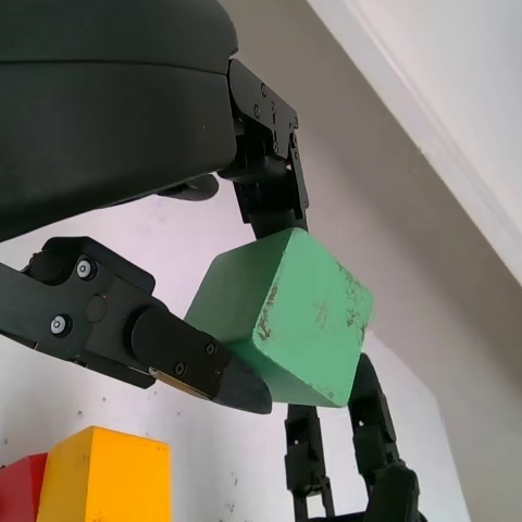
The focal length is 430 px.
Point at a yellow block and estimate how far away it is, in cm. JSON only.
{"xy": [106, 475], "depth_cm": 18.9}
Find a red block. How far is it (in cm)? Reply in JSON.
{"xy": [16, 484], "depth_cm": 21.8}
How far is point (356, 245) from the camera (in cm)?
64.9
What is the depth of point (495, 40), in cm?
45.2
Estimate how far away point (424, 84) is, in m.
0.489
